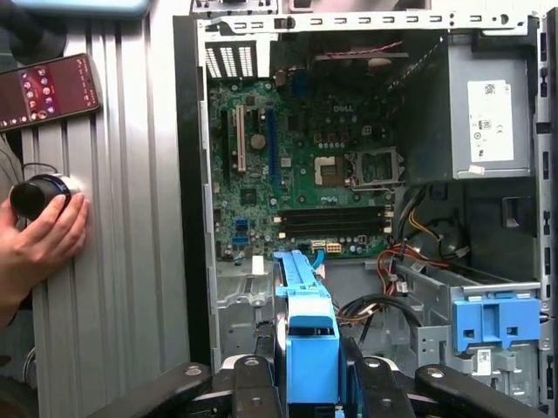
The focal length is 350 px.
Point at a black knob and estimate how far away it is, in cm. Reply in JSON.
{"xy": [31, 196], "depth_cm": 43.0}
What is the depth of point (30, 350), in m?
1.069
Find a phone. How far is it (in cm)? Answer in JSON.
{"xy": [57, 89], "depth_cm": 46.4}
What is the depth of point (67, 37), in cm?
47.3
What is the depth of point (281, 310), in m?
0.162
